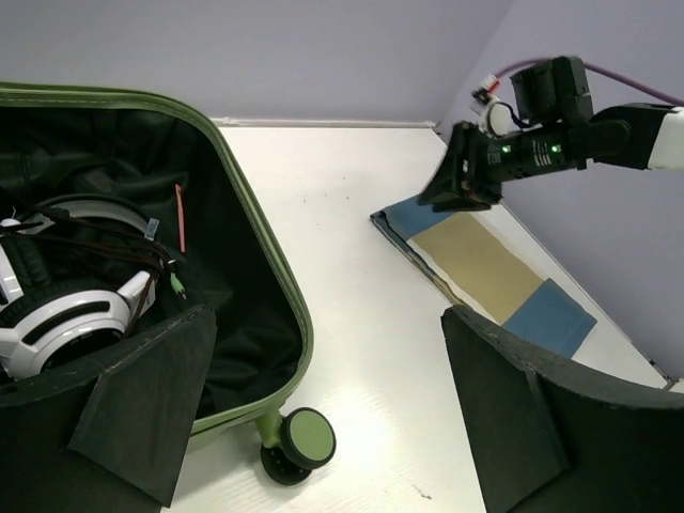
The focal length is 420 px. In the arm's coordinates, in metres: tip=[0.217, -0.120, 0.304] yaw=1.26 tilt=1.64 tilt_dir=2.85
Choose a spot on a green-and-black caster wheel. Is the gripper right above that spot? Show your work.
Green-and-black caster wheel: at (294, 438)
Spot straight below the gripper: (217, 510)
Error right in the image ≈ 0.050 m
Error up in the image ≈ 0.048 m
Image right, in the arm's axes = (cos(yaw), sin(yaw)) = (cos(1.26), sin(1.26)) = (0.306, 0.952)
Image up, in the arm's axes = (-sin(yaw), cos(yaw)) = (-0.952, 0.306)
Move = error right × image right + error up × image up = 0.050 × (0.306, 0.952) + 0.048 × (-0.952, 0.306) = (-0.030, 0.062) m
New position = tip + move = (0.217, -0.120) + (-0.030, 0.062) = (0.187, -0.058) m
Distance to move = √((-0.030)² + 0.062²) = 0.069 m
Lined up (within 0.02 m)? 0.069 ≥ 0.02, so no
